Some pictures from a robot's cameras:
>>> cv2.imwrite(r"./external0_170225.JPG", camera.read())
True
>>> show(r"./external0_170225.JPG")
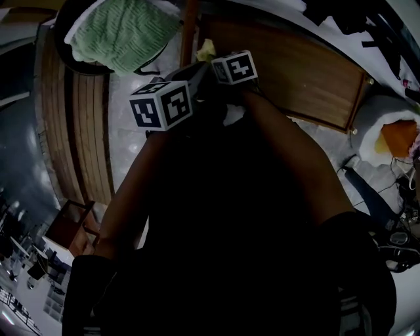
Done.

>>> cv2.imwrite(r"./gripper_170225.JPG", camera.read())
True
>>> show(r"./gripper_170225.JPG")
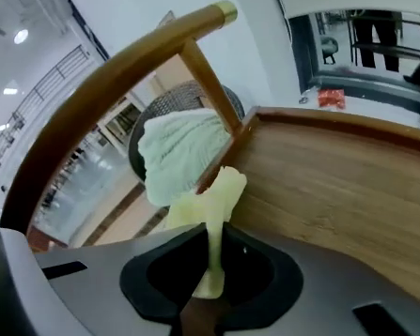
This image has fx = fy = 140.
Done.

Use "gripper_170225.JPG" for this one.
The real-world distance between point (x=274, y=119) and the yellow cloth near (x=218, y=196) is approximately 4.3in.
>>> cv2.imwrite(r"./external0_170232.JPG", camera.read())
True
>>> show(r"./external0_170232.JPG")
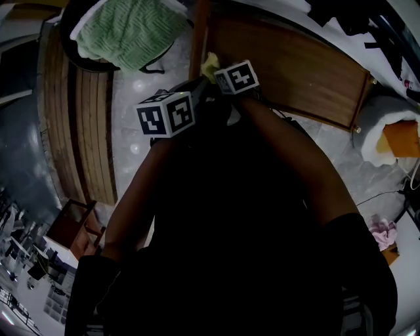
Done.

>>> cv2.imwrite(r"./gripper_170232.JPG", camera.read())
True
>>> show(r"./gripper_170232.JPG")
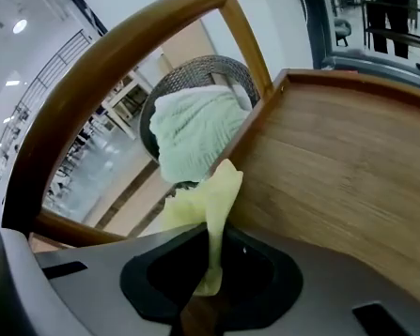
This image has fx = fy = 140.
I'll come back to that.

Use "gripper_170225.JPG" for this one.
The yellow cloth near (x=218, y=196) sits 4.5in from the camera.
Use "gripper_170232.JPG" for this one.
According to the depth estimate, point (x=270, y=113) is 5.6in from the camera.
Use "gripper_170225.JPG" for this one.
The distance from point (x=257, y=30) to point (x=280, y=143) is 17.8in.
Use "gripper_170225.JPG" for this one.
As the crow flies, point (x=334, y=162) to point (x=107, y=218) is 62.0in.
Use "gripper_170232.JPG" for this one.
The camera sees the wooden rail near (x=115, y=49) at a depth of 2.2in.
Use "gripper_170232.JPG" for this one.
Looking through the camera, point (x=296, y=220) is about 3.5in away.
